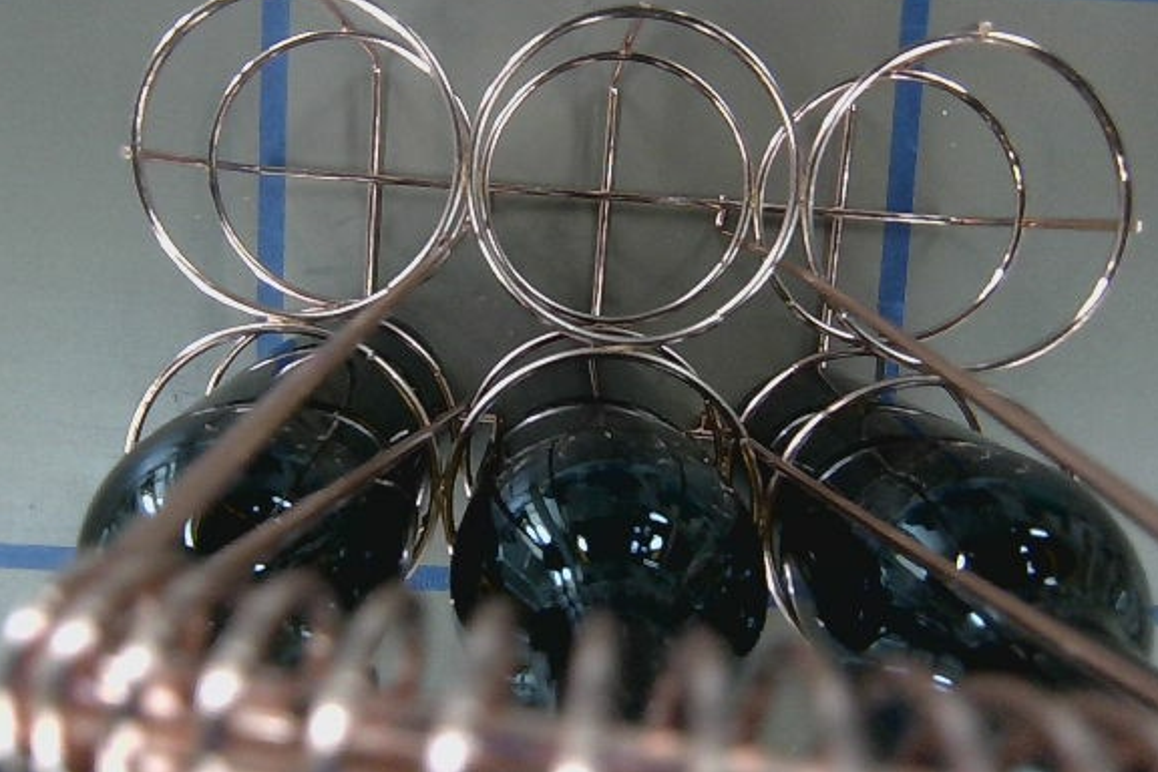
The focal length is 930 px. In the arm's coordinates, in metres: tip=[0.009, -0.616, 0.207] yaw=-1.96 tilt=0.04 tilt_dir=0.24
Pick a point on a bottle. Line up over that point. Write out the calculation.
Bottle: at (600, 509)
Spot straight below the gripper: (601, 701)
Offset right in the picture ≈ 0.001 m
Offset up in the picture ≈ 0.026 m
Picture right, in the arm's axes = (cos(yaw), sin(yaw)) = (cos(-1.96), sin(-1.96)) = (-0.379, -0.925)
Picture up, in the arm's axes = (-sin(yaw), cos(yaw)) = (0.925, -0.379)
Move = offset right × picture right + offset up × picture up = 0.001 × (-0.379, -0.925) + 0.026 × (0.925, -0.379) = (0.024, -0.011) m
New position = tip + move = (0.009, -0.616) + (0.024, -0.011) = (0.033, -0.627) m
Distance to move = √(0.024² + (-0.011)²) = 0.026 m
Lined up to begin with (within 0.02 m)? 0.026 ≥ 0.02, so no
